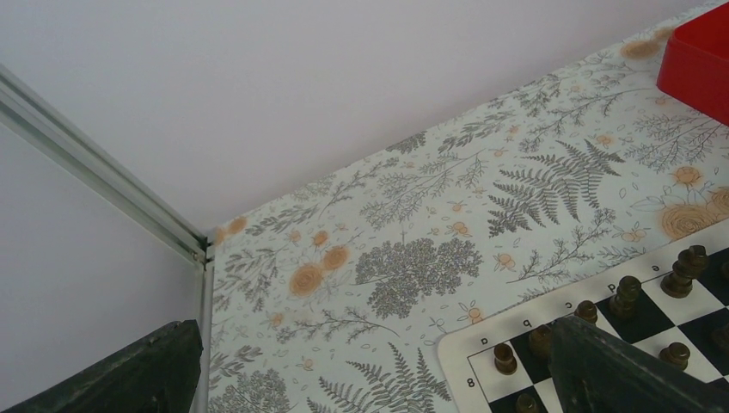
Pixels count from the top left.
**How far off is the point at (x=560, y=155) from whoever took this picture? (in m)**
Approx. 0.402 metres.

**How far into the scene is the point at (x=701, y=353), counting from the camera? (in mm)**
Approx. 255 millimetres.

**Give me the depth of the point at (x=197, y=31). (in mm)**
Approx. 377 millimetres.

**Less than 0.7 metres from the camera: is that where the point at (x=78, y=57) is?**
Yes.

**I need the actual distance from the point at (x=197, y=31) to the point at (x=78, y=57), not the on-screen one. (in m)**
Approx. 0.118 metres.

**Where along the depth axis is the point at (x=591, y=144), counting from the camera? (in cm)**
Approx. 39.7 centimetres.

